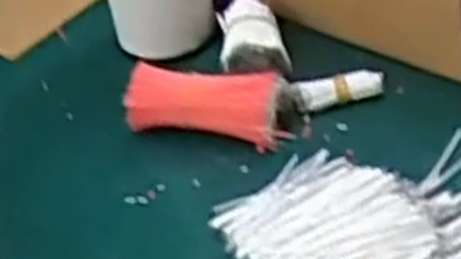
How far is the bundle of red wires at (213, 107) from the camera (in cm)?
56.1
